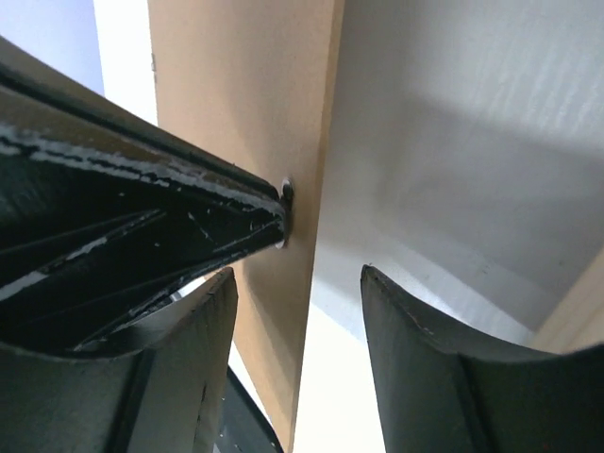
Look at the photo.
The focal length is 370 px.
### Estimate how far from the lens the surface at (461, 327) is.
3.3 in.

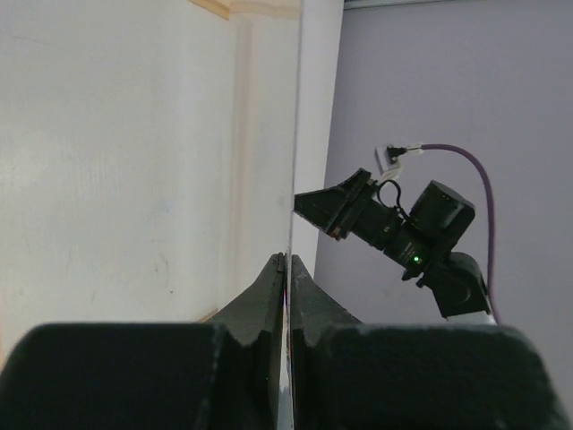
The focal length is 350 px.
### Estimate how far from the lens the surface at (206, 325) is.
1.3 in.

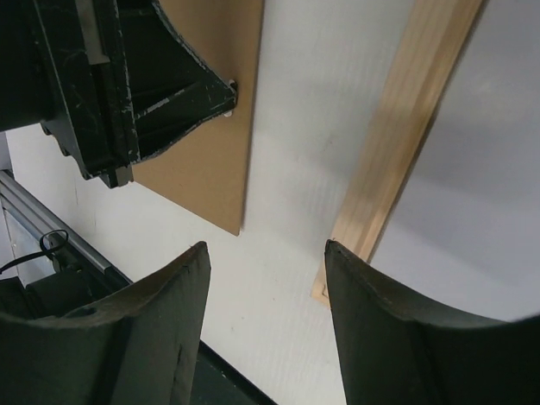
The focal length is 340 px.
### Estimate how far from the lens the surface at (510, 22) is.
5.1 in.

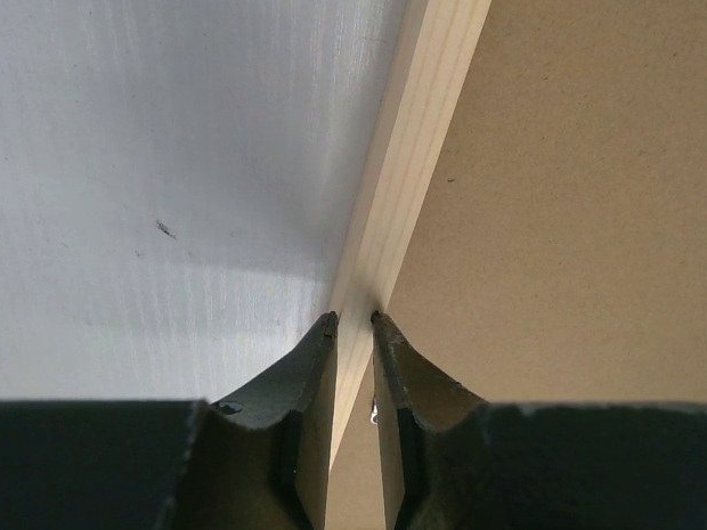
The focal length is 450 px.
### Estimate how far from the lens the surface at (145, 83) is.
4.6 in.

